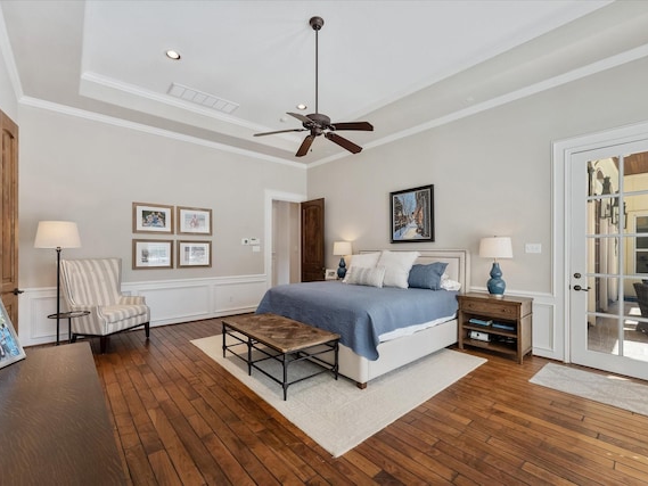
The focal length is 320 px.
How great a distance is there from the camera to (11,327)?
1.35m

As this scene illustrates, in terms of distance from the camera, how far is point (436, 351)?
145 inches

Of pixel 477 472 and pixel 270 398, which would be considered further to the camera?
pixel 270 398

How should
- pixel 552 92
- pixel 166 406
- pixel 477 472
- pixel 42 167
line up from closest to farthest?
pixel 477 472 → pixel 166 406 → pixel 552 92 → pixel 42 167

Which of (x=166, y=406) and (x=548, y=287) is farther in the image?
(x=548, y=287)

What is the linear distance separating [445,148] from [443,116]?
433 millimetres

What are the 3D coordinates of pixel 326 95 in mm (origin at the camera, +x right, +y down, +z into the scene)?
(34, -1904, 4094)

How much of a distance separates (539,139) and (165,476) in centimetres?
446

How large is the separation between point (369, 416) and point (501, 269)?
2546 millimetres

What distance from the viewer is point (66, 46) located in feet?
9.61

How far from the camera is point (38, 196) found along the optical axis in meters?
4.05

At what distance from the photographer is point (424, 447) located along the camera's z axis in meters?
1.99

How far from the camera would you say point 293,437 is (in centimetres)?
211

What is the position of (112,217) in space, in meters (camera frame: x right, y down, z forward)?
(-2.98, -0.35, 4.55)

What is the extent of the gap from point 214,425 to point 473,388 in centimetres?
216

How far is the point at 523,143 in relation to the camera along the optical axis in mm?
3653

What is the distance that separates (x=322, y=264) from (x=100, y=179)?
3.80 m

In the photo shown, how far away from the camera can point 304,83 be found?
3.83m

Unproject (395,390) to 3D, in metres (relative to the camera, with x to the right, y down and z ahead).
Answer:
(0.63, 1.29, 2.76)

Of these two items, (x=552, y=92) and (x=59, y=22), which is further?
(x=552, y=92)

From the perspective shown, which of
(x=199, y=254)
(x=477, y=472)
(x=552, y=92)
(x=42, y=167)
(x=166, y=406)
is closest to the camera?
(x=477, y=472)

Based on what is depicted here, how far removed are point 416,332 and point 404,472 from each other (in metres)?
1.64

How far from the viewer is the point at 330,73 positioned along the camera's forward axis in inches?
142
